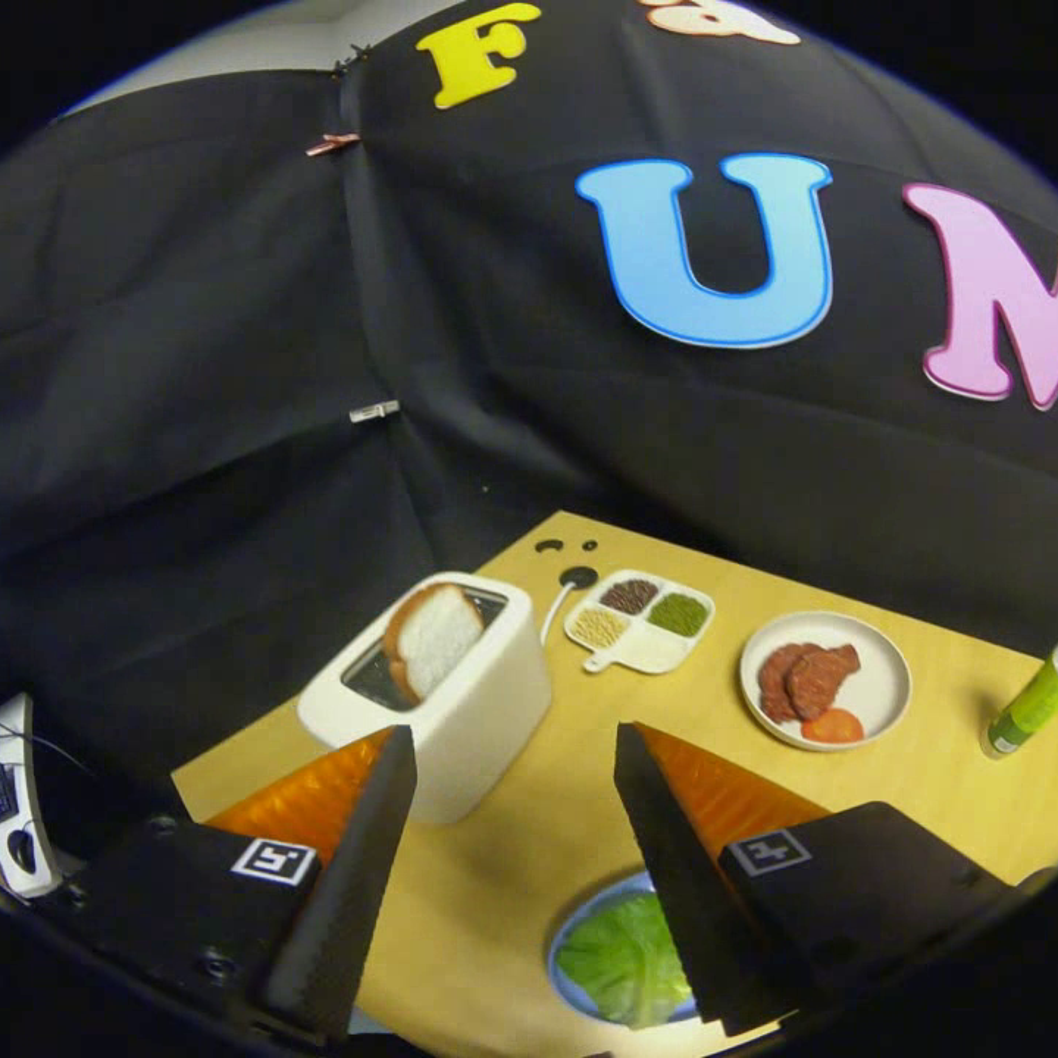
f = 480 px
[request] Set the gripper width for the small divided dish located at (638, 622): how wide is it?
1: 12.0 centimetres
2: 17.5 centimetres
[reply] 2: 17.5 centimetres
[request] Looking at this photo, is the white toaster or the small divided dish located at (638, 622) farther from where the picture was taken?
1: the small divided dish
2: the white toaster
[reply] 1: the small divided dish
